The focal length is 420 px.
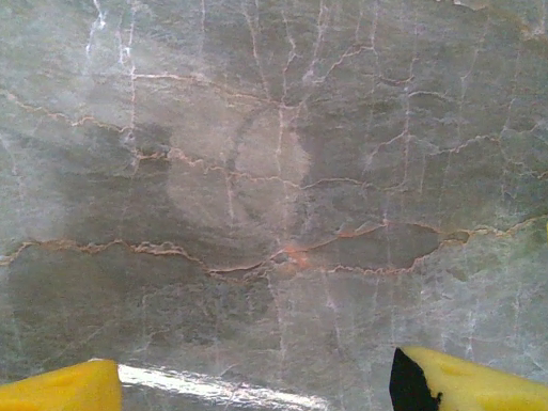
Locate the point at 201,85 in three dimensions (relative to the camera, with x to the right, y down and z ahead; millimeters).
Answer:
(-21, -34, 120)

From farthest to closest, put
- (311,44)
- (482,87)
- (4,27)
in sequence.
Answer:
(482,87) → (311,44) → (4,27)

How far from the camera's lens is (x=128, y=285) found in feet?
0.386

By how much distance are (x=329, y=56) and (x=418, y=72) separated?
0.033 meters

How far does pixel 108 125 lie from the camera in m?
0.112

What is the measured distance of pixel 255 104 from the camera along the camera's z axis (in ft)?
0.414

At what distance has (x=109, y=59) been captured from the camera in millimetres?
111

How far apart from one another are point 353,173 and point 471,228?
0.055 m

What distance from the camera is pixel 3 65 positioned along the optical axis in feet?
0.335

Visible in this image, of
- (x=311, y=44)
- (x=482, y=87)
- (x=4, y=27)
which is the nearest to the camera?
(x=4, y=27)

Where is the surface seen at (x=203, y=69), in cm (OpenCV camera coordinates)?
(-2.0, -3.9, 12.0)

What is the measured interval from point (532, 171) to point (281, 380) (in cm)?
12.4

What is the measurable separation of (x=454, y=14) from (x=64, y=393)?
0.159 m

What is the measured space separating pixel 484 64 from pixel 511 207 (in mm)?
55

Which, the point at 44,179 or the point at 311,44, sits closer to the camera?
the point at 44,179

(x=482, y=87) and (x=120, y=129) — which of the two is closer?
(x=120, y=129)

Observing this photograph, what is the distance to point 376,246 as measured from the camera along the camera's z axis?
0.146 metres

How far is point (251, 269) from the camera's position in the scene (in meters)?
0.131

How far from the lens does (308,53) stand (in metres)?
0.130

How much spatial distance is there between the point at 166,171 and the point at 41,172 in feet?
0.107

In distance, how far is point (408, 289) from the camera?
0.500 ft

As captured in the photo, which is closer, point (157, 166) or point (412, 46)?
point (157, 166)

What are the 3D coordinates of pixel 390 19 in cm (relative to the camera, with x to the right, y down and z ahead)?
(3.8, -6.0, 13.9)
